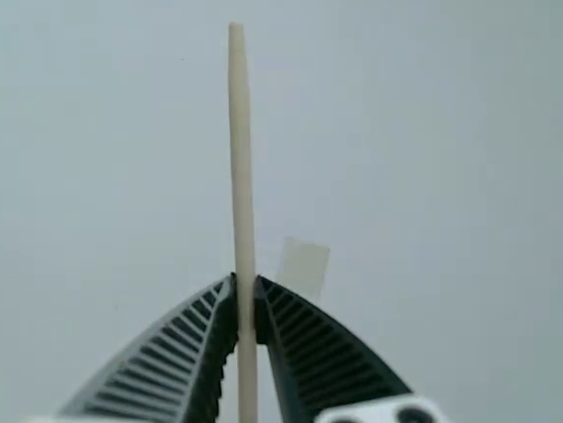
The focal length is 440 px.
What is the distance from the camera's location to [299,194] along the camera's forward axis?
19.34 inches

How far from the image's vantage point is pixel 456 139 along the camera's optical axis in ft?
1.750

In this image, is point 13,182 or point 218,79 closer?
point 13,182

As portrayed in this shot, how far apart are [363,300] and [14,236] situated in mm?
365

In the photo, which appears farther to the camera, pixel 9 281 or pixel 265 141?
pixel 265 141

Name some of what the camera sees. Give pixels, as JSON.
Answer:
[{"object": "chopstick", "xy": [237, 152]}]

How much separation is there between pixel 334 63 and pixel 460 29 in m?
0.167

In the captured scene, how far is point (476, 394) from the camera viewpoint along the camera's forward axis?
0.537 meters

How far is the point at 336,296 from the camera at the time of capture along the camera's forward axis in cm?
49.8

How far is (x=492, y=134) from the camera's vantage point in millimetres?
542

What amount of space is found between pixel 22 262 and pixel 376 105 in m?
0.405

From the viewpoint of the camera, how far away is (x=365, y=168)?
1.671ft

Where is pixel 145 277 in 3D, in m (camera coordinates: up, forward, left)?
(-0.066, 0.442, 0.136)

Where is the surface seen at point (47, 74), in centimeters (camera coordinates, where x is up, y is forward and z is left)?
(13.3, 43.2, 22.8)

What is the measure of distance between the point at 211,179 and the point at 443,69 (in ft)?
1.013

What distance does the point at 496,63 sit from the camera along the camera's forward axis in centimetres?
54.4

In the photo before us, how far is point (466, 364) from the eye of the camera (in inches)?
21.05
